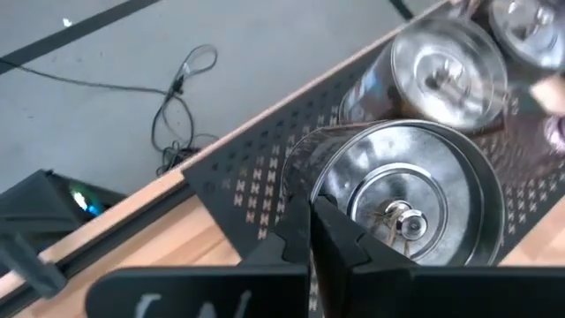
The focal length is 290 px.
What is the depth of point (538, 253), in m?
0.395
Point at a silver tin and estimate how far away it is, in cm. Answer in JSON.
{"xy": [434, 79], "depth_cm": 16.8}
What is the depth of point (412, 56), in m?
0.170
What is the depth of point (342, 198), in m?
0.119
